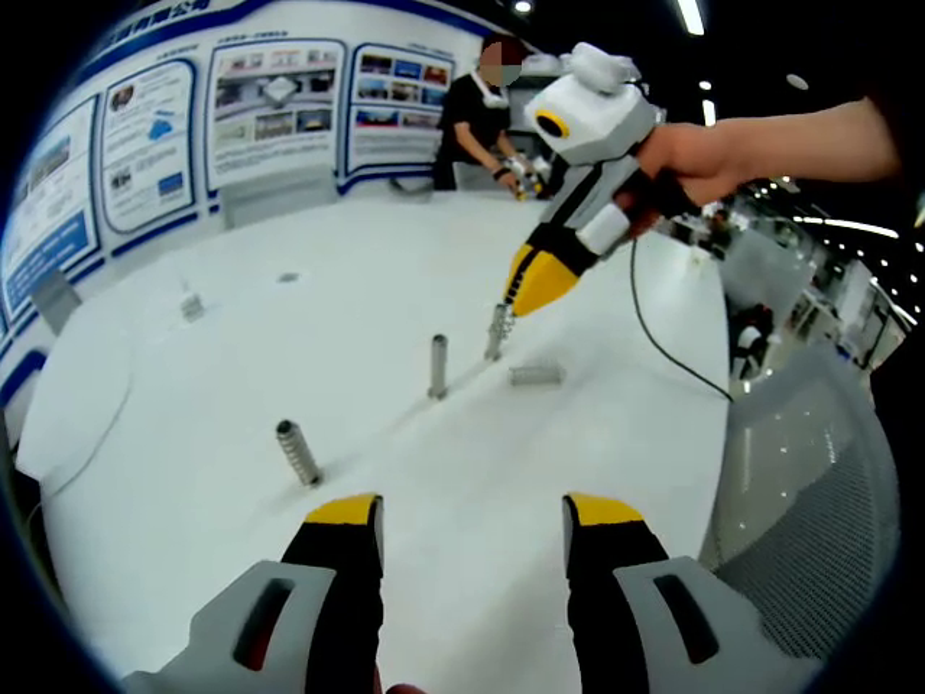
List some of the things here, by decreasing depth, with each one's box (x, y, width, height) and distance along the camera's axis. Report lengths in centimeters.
- metal rod: [484, 304, 23, 57], 28.6 cm
- metal rod: [428, 334, 20, 65], 22.3 cm
- metal rod: [276, 419, 46, 67], 14.6 cm

